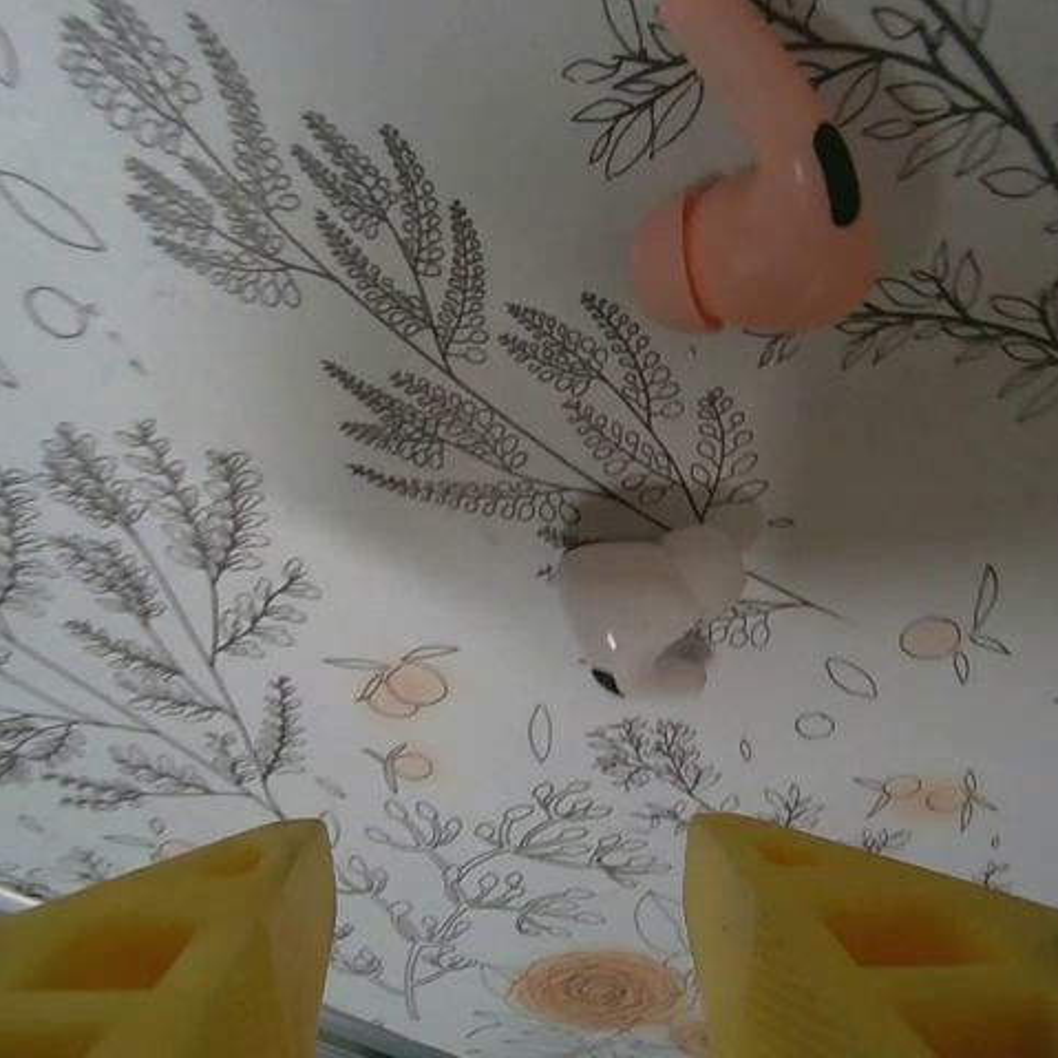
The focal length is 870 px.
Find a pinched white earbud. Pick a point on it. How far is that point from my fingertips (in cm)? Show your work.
Where the fingertips would meet: pixel (510, 855), depth ≈ 9.3 cm
Pinched white earbud: pixel (632, 595), depth ≈ 10.0 cm
Ahead = object depth - fingertip depth = 10.0 - 9.3 = 0.7 cm
Right of the fingertips ≈ 1.4 cm
Down from the fingertips ≈ -2.8 cm
Distance = √(ahead² + right² + down²) = √(0.7² + 1.4² + (-2.8)²) = 3.2 cm
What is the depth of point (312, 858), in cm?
8.5
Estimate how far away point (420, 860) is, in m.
0.160
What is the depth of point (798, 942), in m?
0.064
